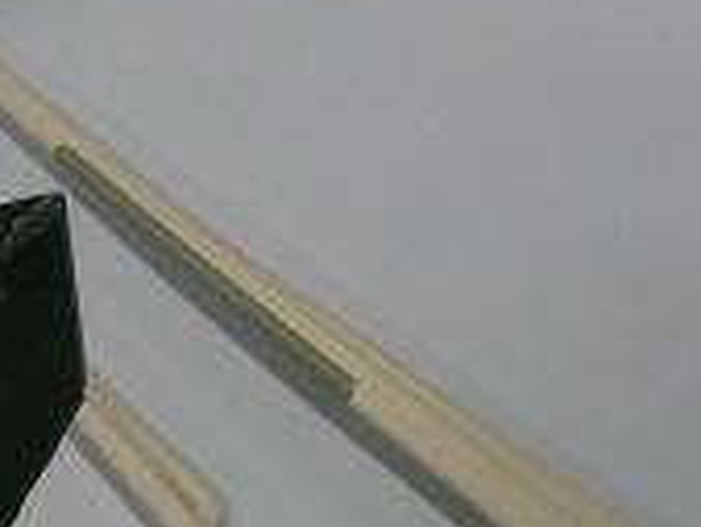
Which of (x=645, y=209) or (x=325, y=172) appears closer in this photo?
(x=645, y=209)

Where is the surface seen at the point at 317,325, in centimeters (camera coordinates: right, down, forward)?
(-0.9, 1.7, 26.4)

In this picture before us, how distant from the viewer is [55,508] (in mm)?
239

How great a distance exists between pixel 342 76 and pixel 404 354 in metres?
0.132

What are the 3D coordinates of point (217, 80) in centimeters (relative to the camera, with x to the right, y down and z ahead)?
(-5.2, -7.2, 35.1)

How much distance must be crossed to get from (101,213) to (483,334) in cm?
13.7

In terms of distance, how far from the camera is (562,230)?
0.279m

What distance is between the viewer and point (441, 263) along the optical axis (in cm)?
27.7

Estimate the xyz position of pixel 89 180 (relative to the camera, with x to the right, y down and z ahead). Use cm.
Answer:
(-9.0, -2.9, 31.6)

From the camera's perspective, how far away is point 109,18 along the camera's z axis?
15.34 inches

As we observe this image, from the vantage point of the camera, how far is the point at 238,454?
0.795 feet

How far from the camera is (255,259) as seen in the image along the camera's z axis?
28.7 cm

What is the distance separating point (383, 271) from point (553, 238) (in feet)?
0.176

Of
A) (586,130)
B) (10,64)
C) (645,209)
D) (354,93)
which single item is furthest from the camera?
(10,64)

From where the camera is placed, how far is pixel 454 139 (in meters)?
0.313

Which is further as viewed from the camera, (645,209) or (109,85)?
(109,85)

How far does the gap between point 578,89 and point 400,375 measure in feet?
0.452

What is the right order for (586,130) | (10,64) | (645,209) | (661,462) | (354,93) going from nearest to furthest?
(661,462)
(645,209)
(586,130)
(354,93)
(10,64)

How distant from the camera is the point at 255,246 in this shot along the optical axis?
0.290 m

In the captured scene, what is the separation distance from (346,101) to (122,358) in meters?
0.127

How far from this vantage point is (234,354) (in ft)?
0.865

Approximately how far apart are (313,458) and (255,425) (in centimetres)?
1.9

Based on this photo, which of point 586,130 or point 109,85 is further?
point 109,85
